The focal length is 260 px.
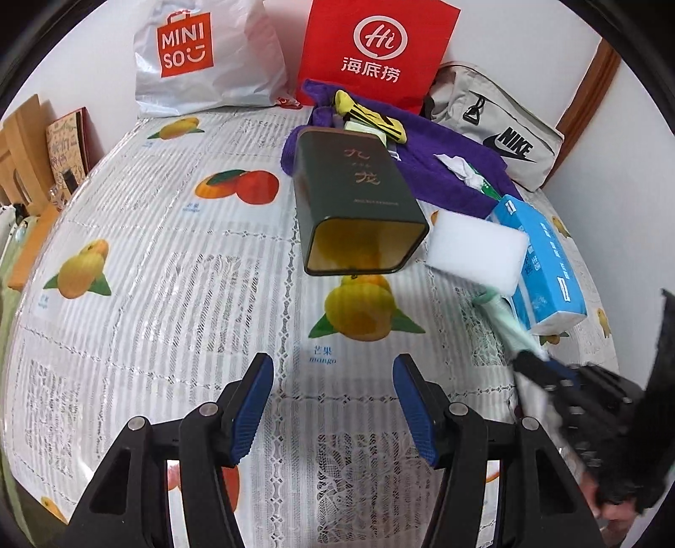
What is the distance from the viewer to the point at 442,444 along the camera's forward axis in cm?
6.4

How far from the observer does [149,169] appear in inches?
8.54

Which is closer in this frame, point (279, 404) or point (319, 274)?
point (279, 404)

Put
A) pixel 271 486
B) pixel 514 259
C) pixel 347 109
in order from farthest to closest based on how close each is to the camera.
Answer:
pixel 347 109
pixel 514 259
pixel 271 486

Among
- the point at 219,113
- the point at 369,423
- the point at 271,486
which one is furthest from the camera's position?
the point at 219,113

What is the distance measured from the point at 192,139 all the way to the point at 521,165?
59.2cm

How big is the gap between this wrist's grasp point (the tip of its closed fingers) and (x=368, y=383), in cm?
4.5

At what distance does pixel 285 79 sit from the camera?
1.054 feet

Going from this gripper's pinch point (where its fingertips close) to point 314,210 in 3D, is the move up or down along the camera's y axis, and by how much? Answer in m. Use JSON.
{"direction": "up", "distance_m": 0.084}

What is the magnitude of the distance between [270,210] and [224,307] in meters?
0.10

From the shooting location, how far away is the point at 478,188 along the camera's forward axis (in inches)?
11.64

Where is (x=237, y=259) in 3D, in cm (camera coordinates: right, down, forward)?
(-7.2, -2.6, 18.7)

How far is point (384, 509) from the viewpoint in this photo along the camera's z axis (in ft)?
0.39

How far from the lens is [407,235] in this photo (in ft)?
0.56

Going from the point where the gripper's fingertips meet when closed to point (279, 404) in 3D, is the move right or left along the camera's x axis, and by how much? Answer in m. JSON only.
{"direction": "left", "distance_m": 0.032}

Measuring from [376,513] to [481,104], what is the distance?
0.58m

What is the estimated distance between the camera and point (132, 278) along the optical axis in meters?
0.16

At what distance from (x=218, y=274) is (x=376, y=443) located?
15.9cm

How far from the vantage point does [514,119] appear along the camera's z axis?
32.5cm

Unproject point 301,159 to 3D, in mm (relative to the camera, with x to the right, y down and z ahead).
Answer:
(-25, -102, 180)

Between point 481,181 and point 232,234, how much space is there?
1.052ft

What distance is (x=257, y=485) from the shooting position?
0.377ft

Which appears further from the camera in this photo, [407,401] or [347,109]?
[347,109]

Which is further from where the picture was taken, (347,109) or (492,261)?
(347,109)

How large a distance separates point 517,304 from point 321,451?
238 mm

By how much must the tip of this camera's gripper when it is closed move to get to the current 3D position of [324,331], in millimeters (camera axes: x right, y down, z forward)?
(-6, -8, 42)

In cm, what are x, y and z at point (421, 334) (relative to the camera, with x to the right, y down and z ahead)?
(6.8, 3.2, 18.9)
